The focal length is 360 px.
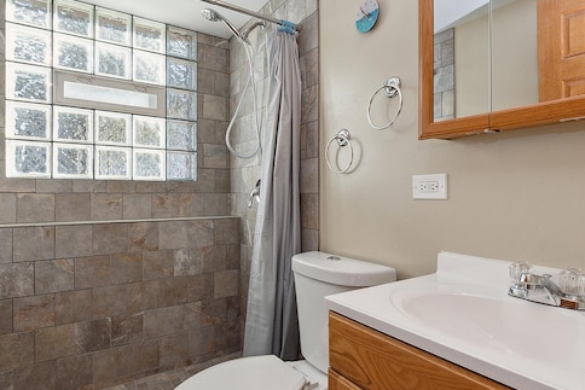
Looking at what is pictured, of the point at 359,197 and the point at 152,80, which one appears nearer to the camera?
the point at 359,197

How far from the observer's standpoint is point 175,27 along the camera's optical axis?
265 cm

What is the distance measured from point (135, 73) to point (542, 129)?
7.90 feet

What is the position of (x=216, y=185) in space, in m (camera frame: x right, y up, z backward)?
(-0.58, 0.07, -2.79)

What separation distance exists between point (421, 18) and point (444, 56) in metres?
0.17

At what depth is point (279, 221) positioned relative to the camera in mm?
1930

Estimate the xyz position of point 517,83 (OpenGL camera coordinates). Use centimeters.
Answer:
(64, 32, -103)

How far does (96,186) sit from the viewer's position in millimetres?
2331

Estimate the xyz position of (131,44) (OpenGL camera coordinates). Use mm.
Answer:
(-1105, 1034, -2494)

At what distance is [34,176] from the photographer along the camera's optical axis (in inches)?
85.5

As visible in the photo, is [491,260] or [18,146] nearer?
[491,260]

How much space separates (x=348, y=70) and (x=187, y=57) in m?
1.52

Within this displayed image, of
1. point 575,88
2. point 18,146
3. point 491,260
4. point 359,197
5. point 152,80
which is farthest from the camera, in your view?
point 152,80

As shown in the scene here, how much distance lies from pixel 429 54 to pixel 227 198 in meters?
1.92

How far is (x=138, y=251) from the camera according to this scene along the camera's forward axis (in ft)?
7.15

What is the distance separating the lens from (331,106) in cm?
179

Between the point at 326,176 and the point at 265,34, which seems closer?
the point at 326,176

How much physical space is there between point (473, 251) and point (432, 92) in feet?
1.80

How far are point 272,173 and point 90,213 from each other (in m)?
1.26

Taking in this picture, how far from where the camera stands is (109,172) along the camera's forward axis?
2.40m

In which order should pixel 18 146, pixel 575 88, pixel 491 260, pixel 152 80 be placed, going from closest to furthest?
pixel 575 88 → pixel 491 260 → pixel 18 146 → pixel 152 80

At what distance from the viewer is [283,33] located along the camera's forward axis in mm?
1922

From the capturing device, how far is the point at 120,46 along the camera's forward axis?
2453 millimetres
